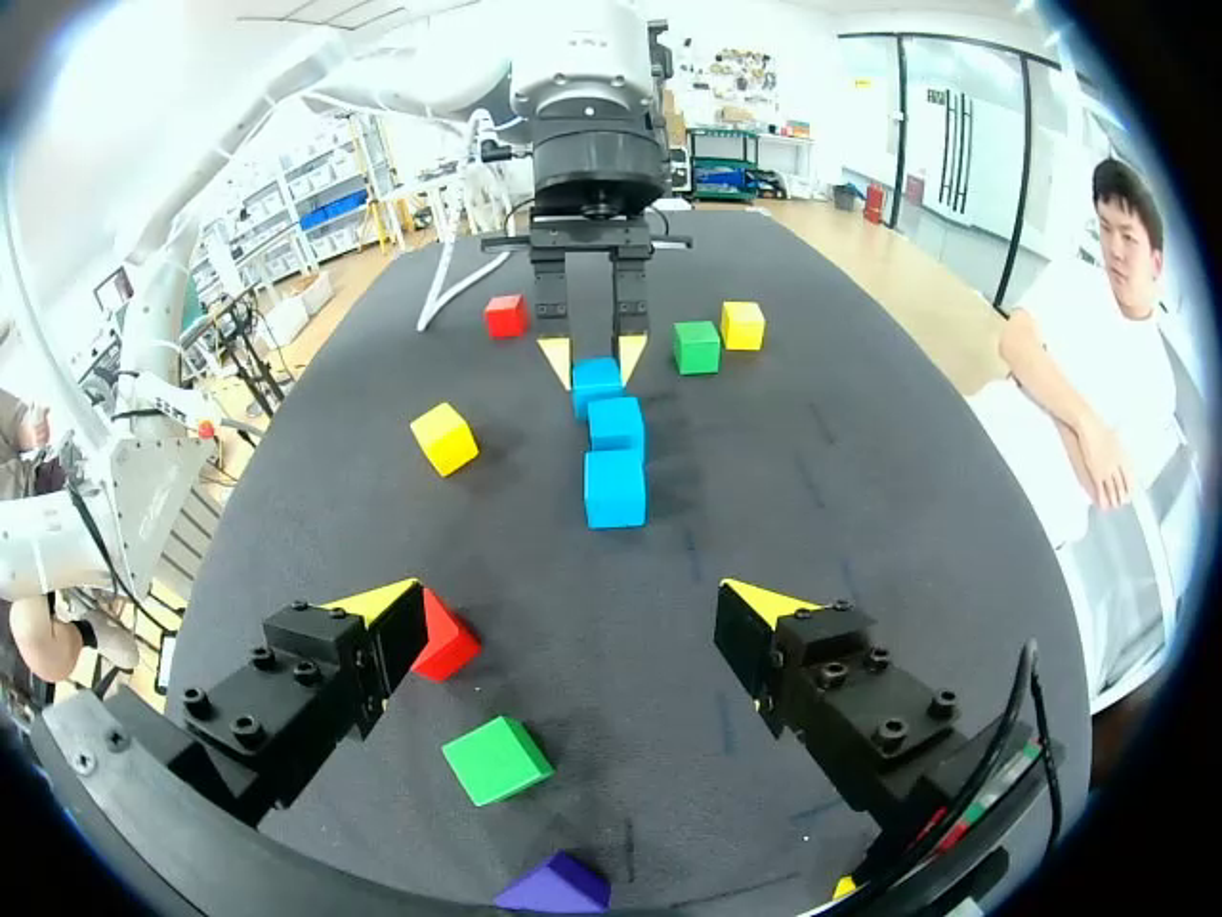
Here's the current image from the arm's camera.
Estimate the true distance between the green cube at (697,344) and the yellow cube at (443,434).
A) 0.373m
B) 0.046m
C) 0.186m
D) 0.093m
C

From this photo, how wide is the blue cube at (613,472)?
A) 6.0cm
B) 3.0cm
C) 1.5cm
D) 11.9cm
B

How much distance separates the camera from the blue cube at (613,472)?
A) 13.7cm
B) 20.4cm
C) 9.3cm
B

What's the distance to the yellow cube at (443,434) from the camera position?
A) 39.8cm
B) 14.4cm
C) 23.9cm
C

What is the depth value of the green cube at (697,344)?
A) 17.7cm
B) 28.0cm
B

